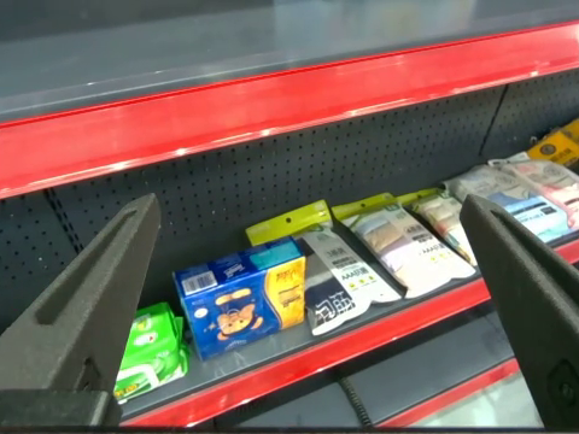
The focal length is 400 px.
How much distance separates the camera from the spot at column 127, row 153?
Answer: About 9.6 inches
Depth difference? the spot at column 34, row 253 vs. the spot at column 65, row 121.
Answer: About 14.0 inches
Distance of the spot at column 65, row 121 relative to the spot at column 366, row 344?
Answer: About 20.2 inches
Who's farther from the camera here, the spot at column 503, row 297 or the spot at column 366, row 344?
Answer: The spot at column 366, row 344
